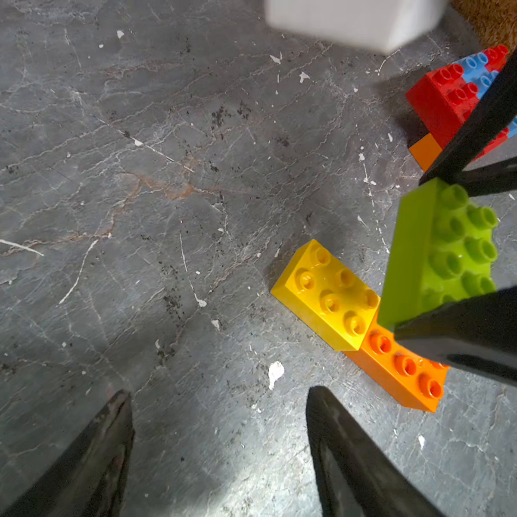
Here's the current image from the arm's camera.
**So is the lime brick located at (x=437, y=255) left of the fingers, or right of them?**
I'd say right.

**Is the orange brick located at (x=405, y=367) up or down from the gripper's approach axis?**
Move down.

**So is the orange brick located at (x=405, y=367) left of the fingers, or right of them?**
I'd say right.

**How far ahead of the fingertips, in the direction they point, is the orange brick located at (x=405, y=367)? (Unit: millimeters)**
46 mm forward.

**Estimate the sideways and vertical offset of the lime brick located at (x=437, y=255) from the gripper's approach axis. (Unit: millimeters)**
Move the gripper 83 mm right and 34 mm up.

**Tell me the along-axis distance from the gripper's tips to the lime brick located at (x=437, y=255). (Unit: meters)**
The lime brick located at (x=437, y=255): 0.037 m.

